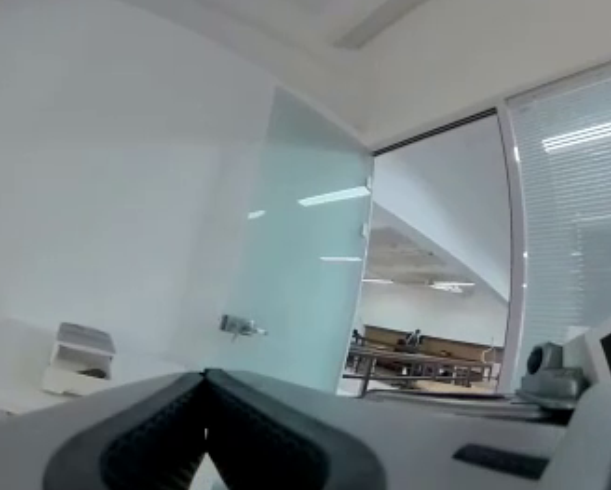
how far away is the spot at 84,358 from point 330,88
(in m) Just the number. -> 2.32
Going by depth from the camera, is point 202,45 the nearer one relative to the spot at 84,358? -> no
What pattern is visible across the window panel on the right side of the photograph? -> Thin horizontal lines, like blinds
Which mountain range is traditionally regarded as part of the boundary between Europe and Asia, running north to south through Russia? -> The Ural Mountains
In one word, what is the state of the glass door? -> Open
Given point 32,13 and point 256,77, return the one farther from the camera. -> point 256,77
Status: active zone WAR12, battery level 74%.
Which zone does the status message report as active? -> The active zone is WAR12.
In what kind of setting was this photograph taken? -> It was taken indoors, in a white-walled room that looks out onto a larger room.
How far from the camera would you say point 338,218 is in m? Just the number. -> 1.77
